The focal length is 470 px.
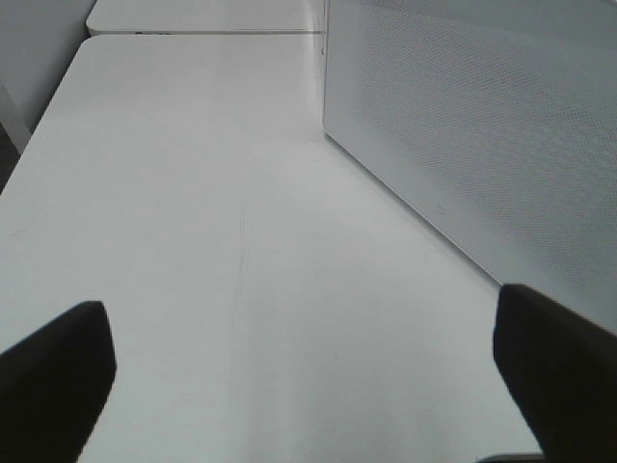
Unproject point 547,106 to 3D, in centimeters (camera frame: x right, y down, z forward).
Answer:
(15.2, -6.6, 30.3)

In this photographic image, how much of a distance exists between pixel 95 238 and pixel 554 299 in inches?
16.02

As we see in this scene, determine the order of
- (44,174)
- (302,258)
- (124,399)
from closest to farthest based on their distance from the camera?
(124,399) < (302,258) < (44,174)

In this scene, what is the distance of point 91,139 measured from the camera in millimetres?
559

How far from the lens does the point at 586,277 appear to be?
33.2cm

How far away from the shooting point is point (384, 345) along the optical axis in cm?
39.1

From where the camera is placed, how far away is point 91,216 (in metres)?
0.483

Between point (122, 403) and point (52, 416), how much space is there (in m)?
0.302

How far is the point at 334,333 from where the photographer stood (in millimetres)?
399

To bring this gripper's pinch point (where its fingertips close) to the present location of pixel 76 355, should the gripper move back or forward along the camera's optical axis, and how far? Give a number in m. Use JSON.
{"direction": "back", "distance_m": 0.018}

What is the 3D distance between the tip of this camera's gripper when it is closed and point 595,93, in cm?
24.6

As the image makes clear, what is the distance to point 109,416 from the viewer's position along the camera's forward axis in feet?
1.172

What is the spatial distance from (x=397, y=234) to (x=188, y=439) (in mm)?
254

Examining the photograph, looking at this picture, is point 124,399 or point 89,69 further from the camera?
point 89,69

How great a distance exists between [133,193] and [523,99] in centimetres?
37.9

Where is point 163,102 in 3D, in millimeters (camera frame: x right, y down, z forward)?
(-181, -136, 602)

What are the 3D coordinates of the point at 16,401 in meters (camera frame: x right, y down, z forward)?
(-0.050, 0.033, 0.083)

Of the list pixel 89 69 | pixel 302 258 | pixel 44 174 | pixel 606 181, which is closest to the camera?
pixel 606 181

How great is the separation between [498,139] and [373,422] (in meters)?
0.226

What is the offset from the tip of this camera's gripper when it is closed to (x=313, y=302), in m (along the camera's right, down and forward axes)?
(0.006, 0.049, 0.297)

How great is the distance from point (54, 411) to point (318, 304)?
0.330 meters

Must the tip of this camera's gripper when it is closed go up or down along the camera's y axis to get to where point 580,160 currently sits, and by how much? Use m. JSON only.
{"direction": "up", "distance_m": 0.063}

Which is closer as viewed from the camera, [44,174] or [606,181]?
[606,181]

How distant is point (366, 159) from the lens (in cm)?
50.6

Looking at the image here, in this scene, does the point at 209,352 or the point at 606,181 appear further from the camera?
the point at 209,352

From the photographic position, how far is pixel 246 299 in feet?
1.376

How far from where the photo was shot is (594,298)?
0.335 meters
